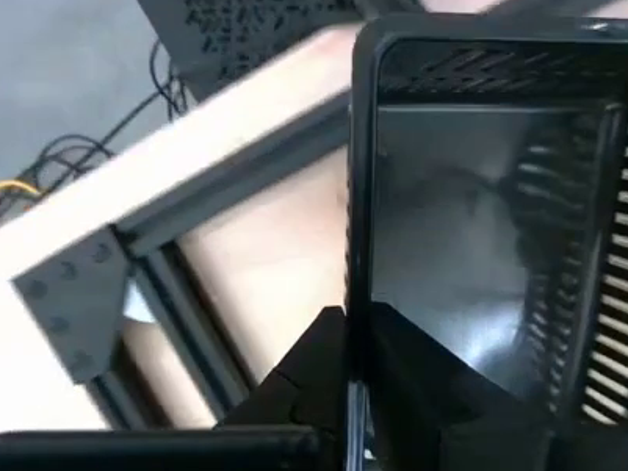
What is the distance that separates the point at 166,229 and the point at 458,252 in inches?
5.11

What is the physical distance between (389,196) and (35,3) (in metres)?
1.170

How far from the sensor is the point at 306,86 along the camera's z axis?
0.746 ft

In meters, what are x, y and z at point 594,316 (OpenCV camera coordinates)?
(0.100, 0.029, 0.181)

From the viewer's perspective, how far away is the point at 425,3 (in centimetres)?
20.9

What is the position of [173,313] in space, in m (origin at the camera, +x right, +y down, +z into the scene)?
(-0.067, 0.037, 0.238)

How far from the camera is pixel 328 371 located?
7.4 cm

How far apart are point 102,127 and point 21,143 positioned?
20.3 centimetres

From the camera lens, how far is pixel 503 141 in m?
0.169

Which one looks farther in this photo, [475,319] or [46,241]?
[46,241]

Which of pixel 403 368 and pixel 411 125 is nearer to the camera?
pixel 403 368

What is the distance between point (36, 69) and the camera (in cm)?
107.2

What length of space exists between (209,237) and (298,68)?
90 millimetres

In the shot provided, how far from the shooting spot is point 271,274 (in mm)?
248

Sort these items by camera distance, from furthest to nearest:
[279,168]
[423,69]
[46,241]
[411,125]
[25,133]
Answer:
[25,133]
[46,241]
[279,168]
[411,125]
[423,69]

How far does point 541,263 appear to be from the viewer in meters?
0.177

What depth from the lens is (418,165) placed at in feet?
0.546

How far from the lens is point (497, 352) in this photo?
0.591 feet

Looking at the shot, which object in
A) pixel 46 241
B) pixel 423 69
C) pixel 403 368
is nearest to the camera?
pixel 403 368

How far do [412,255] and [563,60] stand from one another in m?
0.075

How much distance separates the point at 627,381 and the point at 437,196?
0.090 metres

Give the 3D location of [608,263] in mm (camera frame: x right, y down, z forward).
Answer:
(102, 10, 178)

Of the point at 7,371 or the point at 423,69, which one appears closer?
the point at 423,69
